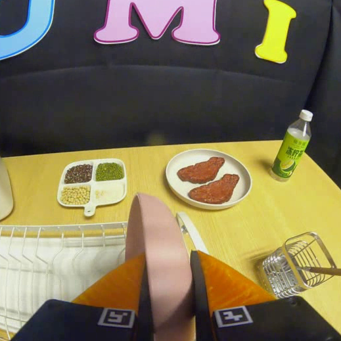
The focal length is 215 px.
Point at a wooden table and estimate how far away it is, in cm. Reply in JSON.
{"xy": [275, 218], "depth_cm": 41.9}
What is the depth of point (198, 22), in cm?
44.3
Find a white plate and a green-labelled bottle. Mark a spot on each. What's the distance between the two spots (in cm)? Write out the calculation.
White plate: pixel (209, 179), depth ≈ 48.4 cm
Green-labelled bottle: pixel (292, 150), depth ≈ 45.3 cm
Offset across the image ≈ 21.3 cm
Depth offset = 48.4 − 45.3 = 3.1 cm
Distance = √(offset across the image² + depth offset²) = √(21.3² + 3.1²) = 21.5 cm
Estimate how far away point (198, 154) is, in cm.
55.2
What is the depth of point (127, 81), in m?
0.508
